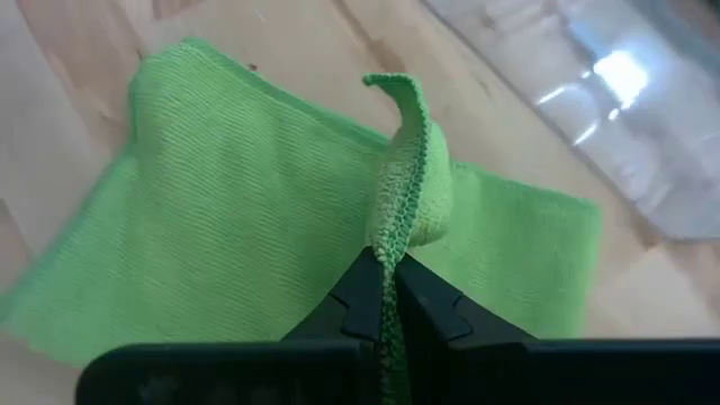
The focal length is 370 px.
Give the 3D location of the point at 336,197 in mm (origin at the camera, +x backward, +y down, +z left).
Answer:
(-177, -3, 11)

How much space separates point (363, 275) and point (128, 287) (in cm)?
12.7

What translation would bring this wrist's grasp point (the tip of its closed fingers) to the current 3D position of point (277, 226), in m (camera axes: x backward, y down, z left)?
(-0.062, -0.008, 0.049)

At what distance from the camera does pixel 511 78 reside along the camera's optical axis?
208mm

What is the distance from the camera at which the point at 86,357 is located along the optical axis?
0.151 m

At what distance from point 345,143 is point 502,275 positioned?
0.102m

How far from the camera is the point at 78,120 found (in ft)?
0.579

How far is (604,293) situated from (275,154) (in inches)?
7.32

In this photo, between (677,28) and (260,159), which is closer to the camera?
(260,159)

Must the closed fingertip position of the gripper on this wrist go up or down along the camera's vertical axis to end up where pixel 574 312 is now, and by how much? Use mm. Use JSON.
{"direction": "down", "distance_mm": 36}

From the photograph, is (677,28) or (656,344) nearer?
(656,344)

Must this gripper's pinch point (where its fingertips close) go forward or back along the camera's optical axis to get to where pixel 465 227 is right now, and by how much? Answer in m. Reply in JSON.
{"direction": "forward", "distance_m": 0.072}

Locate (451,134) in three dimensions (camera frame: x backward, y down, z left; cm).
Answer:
(-19.7, -3.7, -5.0)

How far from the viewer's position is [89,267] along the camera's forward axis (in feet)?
0.519

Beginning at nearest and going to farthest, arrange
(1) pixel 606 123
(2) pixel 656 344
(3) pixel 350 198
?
(2) pixel 656 344 → (3) pixel 350 198 → (1) pixel 606 123

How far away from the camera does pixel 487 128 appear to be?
201 millimetres

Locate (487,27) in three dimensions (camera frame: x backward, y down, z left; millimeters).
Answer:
(-213, -103, -75)

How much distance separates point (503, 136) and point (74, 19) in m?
0.233

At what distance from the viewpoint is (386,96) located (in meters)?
0.197

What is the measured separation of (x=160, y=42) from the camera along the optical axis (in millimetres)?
189

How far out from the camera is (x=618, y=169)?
20.6 centimetres

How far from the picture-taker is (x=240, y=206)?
6.87 inches

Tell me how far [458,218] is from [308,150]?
8.2 cm

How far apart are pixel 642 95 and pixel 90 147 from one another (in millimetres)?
305

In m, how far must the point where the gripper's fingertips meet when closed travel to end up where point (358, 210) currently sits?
0.068

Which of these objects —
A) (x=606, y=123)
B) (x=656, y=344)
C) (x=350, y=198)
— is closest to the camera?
(x=656, y=344)
